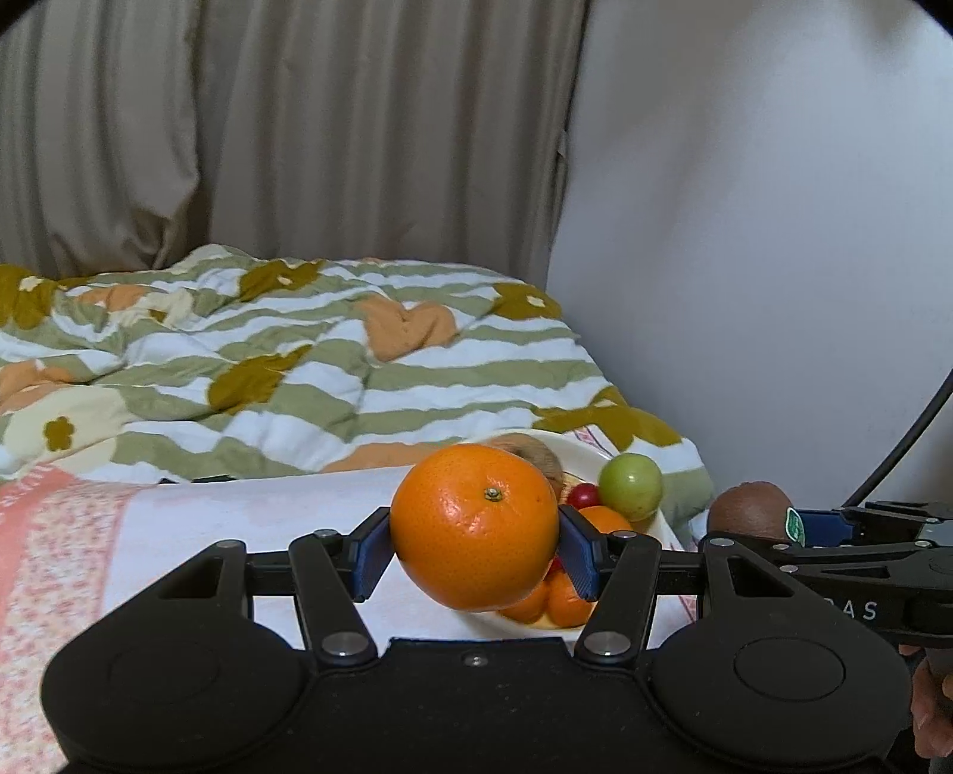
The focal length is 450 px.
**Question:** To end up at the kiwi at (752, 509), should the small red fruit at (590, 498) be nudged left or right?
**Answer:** Right

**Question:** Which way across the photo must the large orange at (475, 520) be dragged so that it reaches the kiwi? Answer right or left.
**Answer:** Right

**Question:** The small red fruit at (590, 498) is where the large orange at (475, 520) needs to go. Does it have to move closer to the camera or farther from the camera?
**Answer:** Farther

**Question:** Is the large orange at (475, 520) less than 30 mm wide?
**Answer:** Nope

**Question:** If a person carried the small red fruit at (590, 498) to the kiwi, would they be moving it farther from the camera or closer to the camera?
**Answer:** Closer

